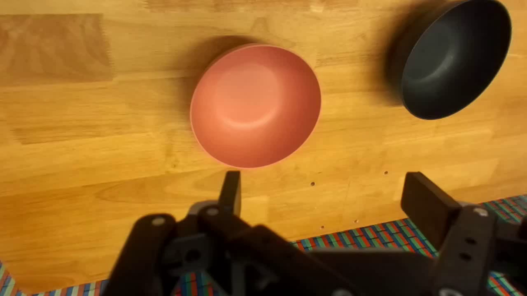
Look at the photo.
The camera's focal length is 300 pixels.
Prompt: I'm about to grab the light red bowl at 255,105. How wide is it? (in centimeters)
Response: 16.6 cm

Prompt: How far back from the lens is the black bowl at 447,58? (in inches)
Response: 19.1 in

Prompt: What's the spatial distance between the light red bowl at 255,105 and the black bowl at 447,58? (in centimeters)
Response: 32.0 cm

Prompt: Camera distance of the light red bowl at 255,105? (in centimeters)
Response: 43.9 cm

